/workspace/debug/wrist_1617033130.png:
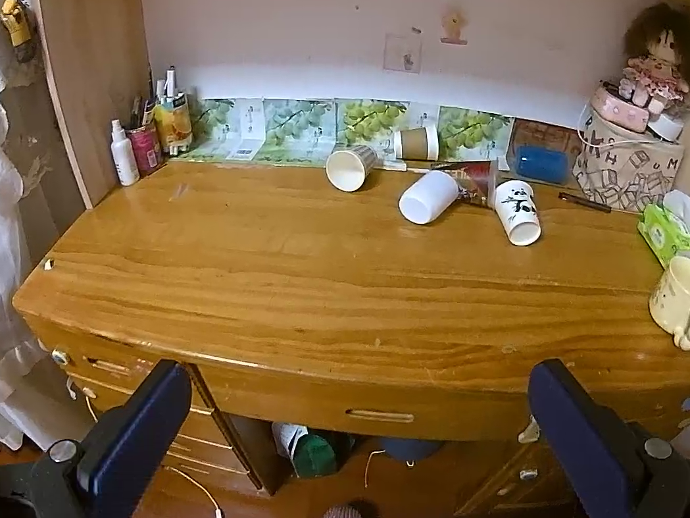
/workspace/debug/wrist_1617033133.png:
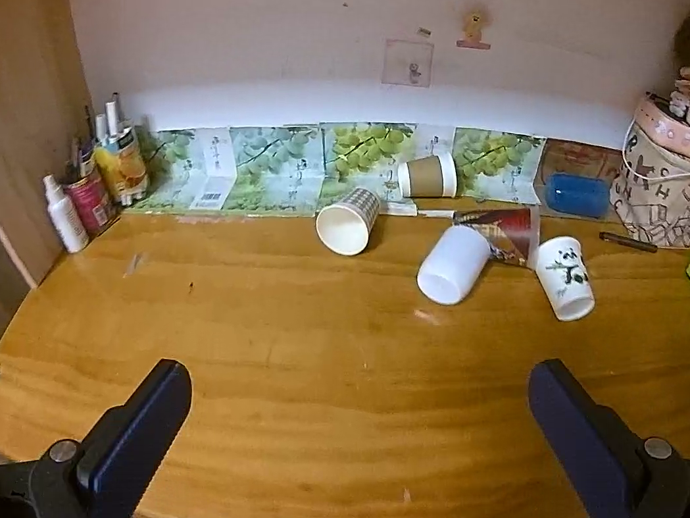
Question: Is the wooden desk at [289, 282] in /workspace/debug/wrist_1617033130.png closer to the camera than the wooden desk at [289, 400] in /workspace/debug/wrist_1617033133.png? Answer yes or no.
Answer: No.

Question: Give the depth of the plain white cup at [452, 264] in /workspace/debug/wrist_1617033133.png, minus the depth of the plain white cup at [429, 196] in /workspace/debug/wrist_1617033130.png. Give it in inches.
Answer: -5.7 inches.

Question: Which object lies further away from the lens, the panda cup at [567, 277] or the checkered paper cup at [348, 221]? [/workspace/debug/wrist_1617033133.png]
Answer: The checkered paper cup.

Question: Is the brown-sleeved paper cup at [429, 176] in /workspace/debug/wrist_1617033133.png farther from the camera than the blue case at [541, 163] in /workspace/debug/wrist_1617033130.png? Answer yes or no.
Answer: No.

